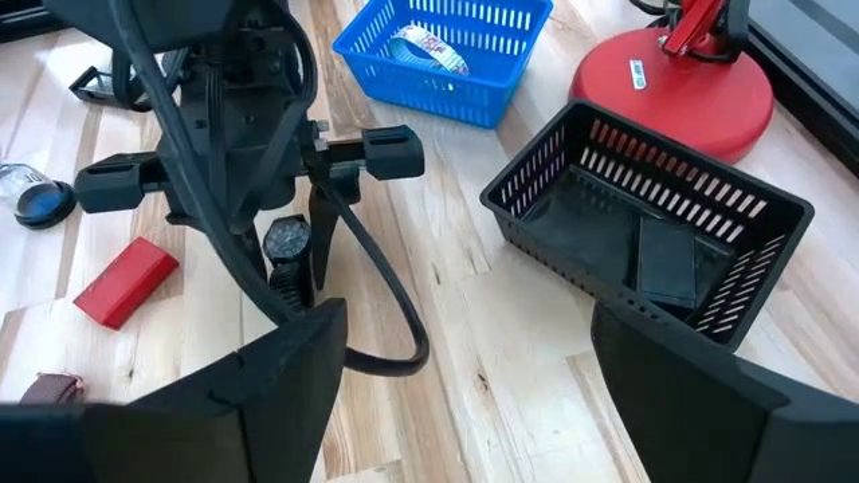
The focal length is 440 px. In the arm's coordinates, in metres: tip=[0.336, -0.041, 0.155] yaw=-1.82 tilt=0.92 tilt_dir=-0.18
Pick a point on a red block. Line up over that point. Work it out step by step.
Red block: pixel (144, 263)
Where the gripper would land: (475, 431)
Gap right in the picture: about -0.233 m
Gap up in the picture: about 0.111 m
Picture right, in the arm's axes = (cos(yaw), sin(yaw)) = (cos(-1.82), sin(-1.82)) = (-0.247, -0.969)
Picture up, in the arm's axes = (-sin(yaw), cos(yaw)) = (0.969, -0.247)
Move = gap right * picture right + gap up * picture up = -0.233 * (-0.247, -0.969) + 0.111 * (0.969, -0.247) = (0.165, 0.198) m
Target = tip + move = (0.336, -0.041) + (0.165, 0.198) = (0.501, 0.157) m
Length of the move = sqrt(0.165^2 + 0.198^2) = 0.258 m
Lined up before moving (within 0.02 m)? 0.258 >= 0.02, so no
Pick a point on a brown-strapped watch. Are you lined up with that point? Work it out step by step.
Brown-strapped watch: pixel (58, 388)
Where the gripper would land: (475, 431)
Gap right in the picture: about -0.252 m
Gap up in the picture: about 0.022 m
Picture right, in the arm's axes = (cos(yaw), sin(yaw)) = (cos(-1.82), sin(-1.82)) = (-0.247, -0.969)
Picture up, in the arm's axes = (-sin(yaw), cos(yaw)) = (0.969, -0.247)
Move = gap right * picture right + gap up * picture up = -0.252 * (-0.247, -0.969) + 0.022 * (0.969, -0.247) = (0.084, 0.239) m
Target = tip + move = (0.336, -0.041) + (0.084, 0.239) = (0.420, 0.198) m
Length of the move = sqrt(0.084^2 + 0.239^2) = 0.253 m
Lined up (within 0.02 m)? 0.253 >= 0.02, so no
